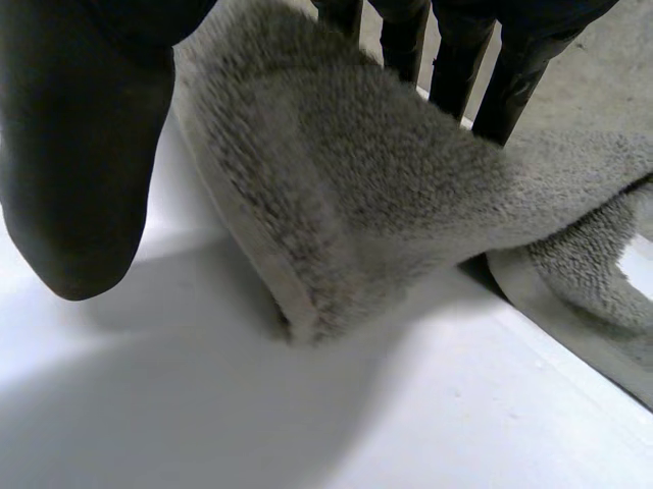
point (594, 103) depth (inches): 23.1
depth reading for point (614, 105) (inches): 22.6
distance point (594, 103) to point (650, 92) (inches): 2.5
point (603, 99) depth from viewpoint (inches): 22.8
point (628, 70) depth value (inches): 22.0
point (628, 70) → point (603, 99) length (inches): 1.7
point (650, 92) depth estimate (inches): 21.6
